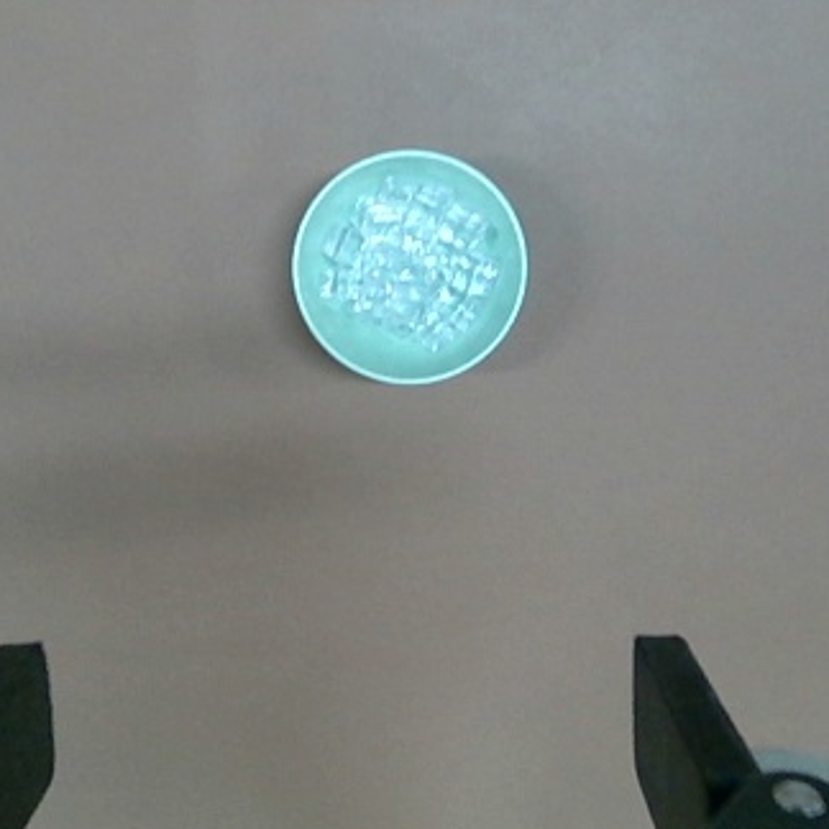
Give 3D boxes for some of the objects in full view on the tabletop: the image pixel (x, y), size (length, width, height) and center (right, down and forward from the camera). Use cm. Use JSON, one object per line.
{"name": "mint green bowl", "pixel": [364, 349], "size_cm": [13.7, 13.4, 3.7], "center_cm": [-0.1, -9.0, 59.6]}

